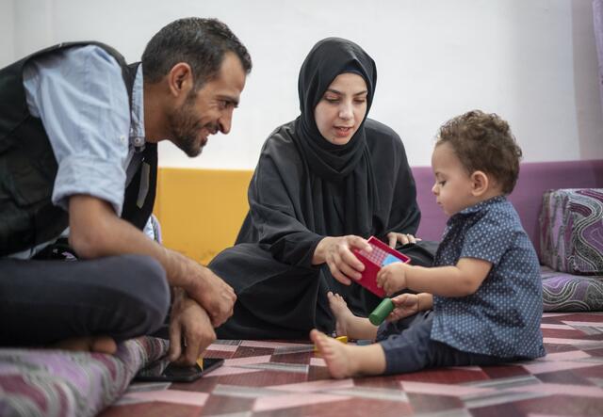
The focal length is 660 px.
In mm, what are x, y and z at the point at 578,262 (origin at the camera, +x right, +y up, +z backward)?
(1159, -225, -2762)

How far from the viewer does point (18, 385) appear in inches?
37.0

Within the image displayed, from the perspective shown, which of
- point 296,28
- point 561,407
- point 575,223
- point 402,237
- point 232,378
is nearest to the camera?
point 561,407

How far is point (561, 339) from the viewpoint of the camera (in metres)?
1.92

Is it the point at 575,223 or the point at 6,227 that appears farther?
the point at 575,223

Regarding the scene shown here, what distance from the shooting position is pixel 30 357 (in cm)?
109

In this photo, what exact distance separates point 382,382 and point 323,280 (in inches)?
30.4

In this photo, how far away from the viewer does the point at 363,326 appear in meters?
1.88

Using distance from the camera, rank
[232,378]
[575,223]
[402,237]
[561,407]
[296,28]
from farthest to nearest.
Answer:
[296,28] → [575,223] → [402,237] → [232,378] → [561,407]

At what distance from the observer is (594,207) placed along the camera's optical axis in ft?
9.19

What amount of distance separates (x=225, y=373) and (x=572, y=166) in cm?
237

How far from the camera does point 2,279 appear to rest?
1.15 meters

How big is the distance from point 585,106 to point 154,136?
2.66m

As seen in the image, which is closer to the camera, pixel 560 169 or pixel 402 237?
pixel 402 237

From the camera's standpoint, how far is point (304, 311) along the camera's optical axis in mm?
2064

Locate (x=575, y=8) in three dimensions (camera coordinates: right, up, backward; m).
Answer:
(1.43, 1.05, -3.45)

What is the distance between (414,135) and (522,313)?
6.72 feet

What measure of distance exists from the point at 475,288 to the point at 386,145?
0.99m

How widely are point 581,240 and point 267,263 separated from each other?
4.78ft

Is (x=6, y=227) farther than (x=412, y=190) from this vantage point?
No

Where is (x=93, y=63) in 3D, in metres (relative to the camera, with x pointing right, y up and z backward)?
(-0.41, 0.29, -1.30)

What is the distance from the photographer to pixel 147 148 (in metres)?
1.59

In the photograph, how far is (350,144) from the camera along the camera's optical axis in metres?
2.22
